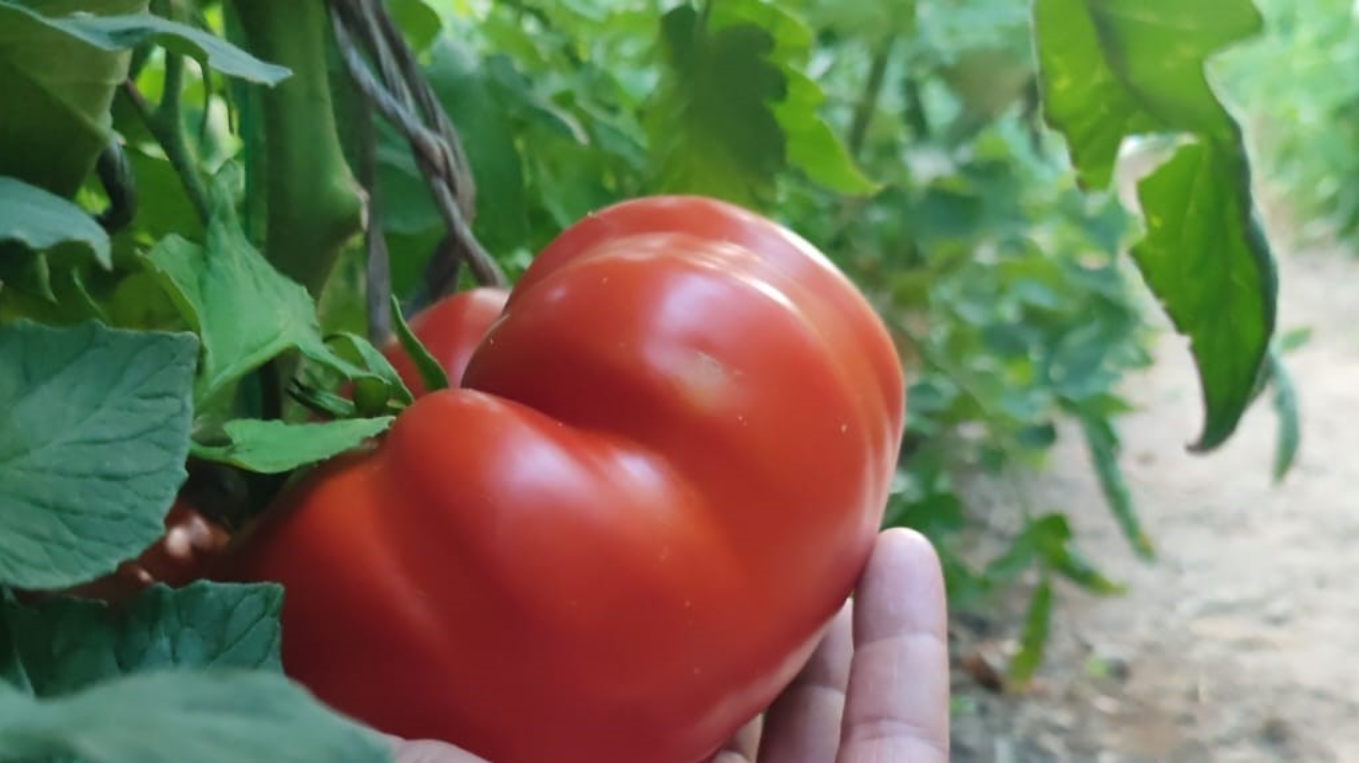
The distance from the camera to the large ripe tomato at [605, 512] is 30.9 cm.
The range from the camera to the spot at [224, 316] is 29.1 cm.
From where the picture was taken, the spot at [589, 409] is about 32.7 cm away.
